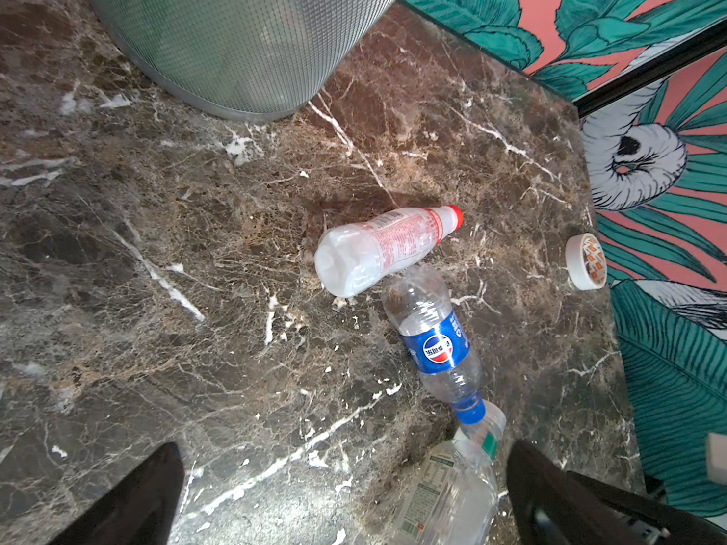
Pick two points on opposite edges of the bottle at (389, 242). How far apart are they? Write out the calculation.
True size ≈ 5.0 cm
Edges: (375, 217), (403, 268)
Apparent size = √((403 - 375)² + (268 - 217)²) = 58 px
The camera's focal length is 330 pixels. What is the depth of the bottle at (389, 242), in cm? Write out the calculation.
Distance = focal length · true size / apparent size = 330 · 5.0 / 58 = 28.4 cm
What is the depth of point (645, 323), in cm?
64.7
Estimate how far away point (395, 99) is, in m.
0.410
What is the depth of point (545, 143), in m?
0.597
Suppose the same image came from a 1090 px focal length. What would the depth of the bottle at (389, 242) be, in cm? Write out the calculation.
Distance = focal length · true size / apparent size = 1090 · 5.0 / 58 = 94.0 cm
